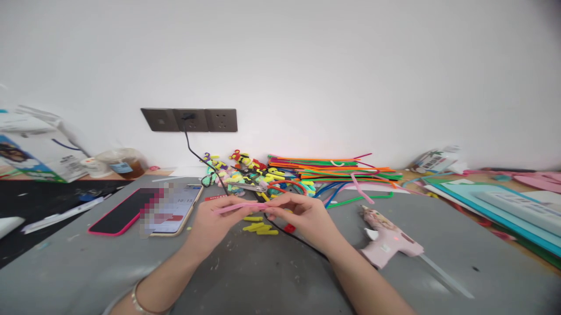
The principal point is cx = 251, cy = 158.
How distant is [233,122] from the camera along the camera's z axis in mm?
386

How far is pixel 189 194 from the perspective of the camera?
1.198ft

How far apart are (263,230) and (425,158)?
0.621 m

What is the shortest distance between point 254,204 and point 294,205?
0.079m

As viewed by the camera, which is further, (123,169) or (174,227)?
(123,169)

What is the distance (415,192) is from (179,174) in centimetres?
72.5

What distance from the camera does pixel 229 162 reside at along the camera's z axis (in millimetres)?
499

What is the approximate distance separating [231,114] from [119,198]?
1.401 ft

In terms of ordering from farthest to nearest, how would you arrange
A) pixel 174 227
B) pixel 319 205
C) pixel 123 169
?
pixel 123 169 → pixel 174 227 → pixel 319 205

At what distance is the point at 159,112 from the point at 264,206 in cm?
40.5

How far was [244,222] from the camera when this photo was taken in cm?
29.4

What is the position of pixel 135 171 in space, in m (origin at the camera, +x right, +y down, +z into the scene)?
(-0.398, 0.059, 0.471)

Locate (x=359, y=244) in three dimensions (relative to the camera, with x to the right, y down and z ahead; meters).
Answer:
(0.199, 0.210, 0.250)

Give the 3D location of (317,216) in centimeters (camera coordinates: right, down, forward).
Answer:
(9.4, 11.1, 19.5)

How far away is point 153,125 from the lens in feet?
1.283

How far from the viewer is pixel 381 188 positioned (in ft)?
1.252

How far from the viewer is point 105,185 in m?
0.437

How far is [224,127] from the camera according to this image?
15.54 inches

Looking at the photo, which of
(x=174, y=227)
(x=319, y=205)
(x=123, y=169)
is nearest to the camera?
(x=319, y=205)

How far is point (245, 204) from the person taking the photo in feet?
0.673

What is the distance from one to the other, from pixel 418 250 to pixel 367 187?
190 millimetres

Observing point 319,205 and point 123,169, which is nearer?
point 319,205
